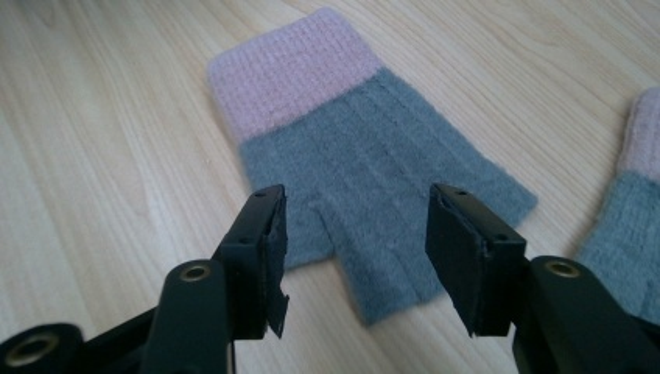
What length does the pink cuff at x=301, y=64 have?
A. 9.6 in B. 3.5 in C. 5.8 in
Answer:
B. 3.5 in
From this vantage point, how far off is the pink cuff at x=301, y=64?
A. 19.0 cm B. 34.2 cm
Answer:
A. 19.0 cm
